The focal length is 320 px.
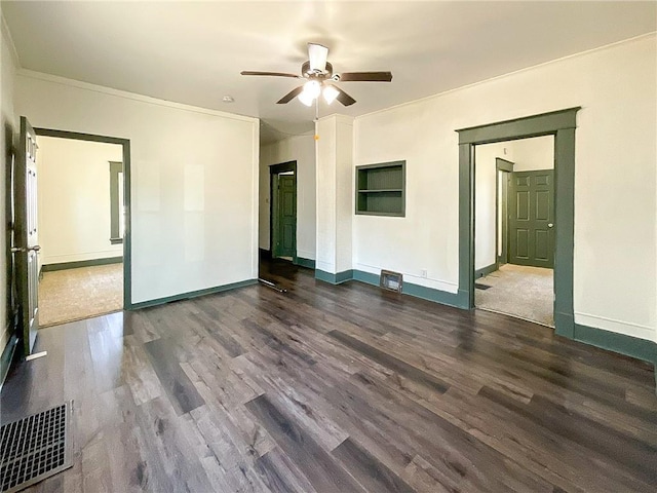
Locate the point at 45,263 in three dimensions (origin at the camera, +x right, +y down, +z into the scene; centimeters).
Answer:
(-559, 33, 627)

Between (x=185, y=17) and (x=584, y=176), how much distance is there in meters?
3.82

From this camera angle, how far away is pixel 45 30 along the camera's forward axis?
260 centimetres

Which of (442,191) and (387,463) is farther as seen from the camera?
(442,191)

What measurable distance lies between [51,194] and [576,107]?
8445 mm

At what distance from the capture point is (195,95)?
160 inches

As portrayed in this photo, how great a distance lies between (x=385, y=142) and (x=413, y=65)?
170 centimetres

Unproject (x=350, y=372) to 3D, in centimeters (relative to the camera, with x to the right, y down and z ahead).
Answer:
(18, 103, 261)

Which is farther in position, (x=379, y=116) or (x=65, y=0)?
(x=379, y=116)

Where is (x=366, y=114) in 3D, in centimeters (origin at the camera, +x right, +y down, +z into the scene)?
(63, -215, 517)

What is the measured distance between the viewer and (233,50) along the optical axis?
293cm

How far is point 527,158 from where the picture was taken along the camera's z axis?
278 inches

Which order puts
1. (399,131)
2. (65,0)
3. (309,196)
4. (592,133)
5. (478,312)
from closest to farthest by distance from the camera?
(65,0), (592,133), (478,312), (399,131), (309,196)

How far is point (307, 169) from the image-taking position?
666 centimetres

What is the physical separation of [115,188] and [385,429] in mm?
7553

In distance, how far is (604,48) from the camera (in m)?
2.91

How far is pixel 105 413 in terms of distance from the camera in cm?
209

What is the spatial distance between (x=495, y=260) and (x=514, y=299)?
2.18m

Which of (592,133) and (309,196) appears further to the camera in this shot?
(309,196)

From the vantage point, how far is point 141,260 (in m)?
4.21

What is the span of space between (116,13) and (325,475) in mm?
3389

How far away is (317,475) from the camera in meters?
1.62

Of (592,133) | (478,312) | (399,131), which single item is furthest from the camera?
(399,131)
